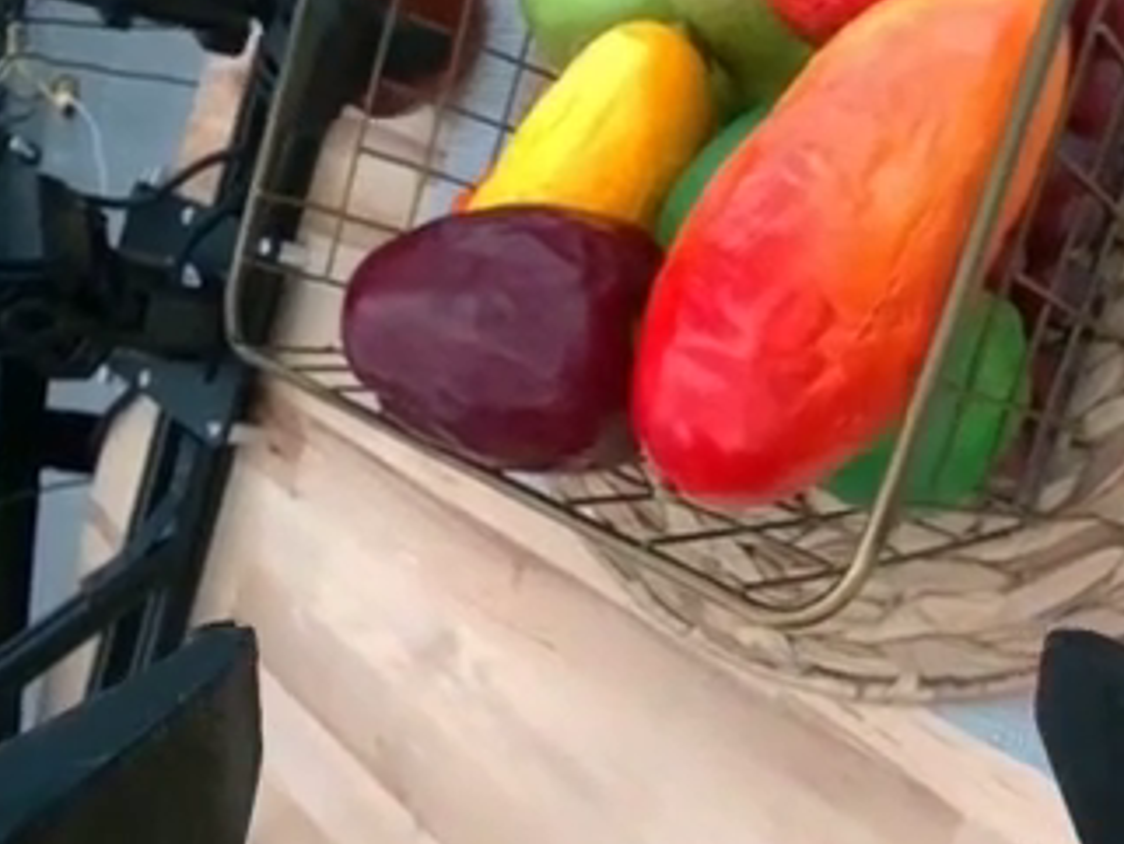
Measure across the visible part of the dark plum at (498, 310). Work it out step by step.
Real size: about 6.2 cm
Opposite edges: (476, 461), (513, 208)
Size in the image = sqrt((513 - 476)^2 + (461 - 208)^2) = 256 px
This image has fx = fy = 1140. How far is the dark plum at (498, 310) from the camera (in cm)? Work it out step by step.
Depth = focal length * real size / size in the image = 1140 * 6.2 / 256 = 27.6 cm
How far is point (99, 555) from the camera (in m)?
0.788
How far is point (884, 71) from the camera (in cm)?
22.1
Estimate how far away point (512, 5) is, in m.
0.530
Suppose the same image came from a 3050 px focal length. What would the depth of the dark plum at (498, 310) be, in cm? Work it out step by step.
Depth = focal length * real size / size in the image = 3050 * 6.2 / 256 = 73.9 cm
